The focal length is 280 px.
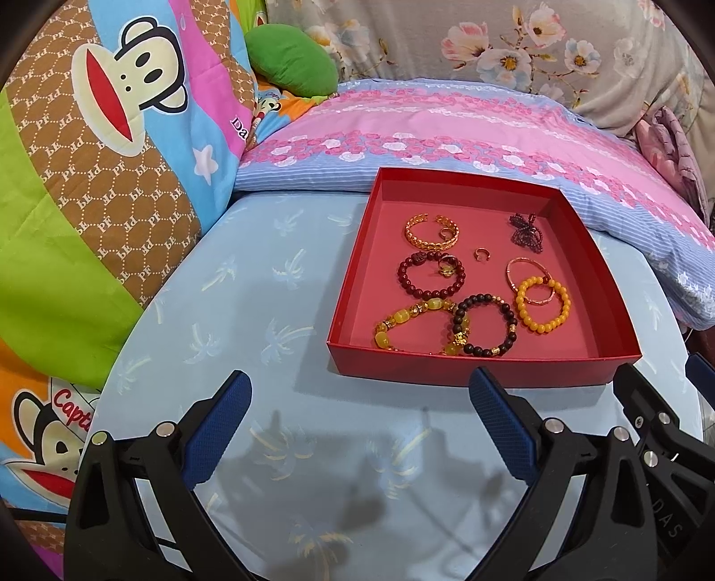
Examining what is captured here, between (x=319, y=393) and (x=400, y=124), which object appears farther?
(x=400, y=124)

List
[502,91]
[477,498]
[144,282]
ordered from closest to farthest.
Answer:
[477,498], [144,282], [502,91]

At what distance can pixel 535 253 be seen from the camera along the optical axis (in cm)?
26.3

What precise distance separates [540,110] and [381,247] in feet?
2.786

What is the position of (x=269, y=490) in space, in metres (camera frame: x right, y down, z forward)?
(-0.061, 0.138, 0.146)

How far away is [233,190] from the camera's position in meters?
0.395

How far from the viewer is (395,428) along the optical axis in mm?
171

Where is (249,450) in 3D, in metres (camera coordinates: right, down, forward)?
(-0.080, 0.118, 0.166)

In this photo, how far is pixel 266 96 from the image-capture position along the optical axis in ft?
1.798

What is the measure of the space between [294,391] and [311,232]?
19.1 centimetres

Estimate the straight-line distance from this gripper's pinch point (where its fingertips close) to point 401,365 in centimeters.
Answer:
4.7

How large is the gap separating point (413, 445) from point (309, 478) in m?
0.074

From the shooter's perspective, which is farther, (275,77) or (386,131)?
(275,77)

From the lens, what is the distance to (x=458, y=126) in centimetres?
46.1

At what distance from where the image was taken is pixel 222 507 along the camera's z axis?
0.440 ft

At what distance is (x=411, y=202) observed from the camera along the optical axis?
335 mm

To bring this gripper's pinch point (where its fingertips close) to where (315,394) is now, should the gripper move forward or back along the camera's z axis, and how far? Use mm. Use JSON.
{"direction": "forward", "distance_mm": 63}

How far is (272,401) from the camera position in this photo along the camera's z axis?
191 millimetres

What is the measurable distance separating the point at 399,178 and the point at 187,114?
311 millimetres

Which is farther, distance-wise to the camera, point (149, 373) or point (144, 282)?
point (144, 282)

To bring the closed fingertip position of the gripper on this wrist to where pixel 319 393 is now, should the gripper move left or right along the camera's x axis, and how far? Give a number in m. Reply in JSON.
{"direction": "left", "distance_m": 0.028}

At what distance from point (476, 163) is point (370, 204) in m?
0.206

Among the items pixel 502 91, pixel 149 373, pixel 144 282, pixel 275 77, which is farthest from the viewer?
pixel 502 91

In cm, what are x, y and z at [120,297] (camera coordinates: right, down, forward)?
(-25.9, 0.8, 21.7)

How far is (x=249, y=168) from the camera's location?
39.0 centimetres

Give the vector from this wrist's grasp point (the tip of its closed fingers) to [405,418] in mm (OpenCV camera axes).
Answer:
(33, 54, 45)

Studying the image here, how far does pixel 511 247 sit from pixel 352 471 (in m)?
0.270
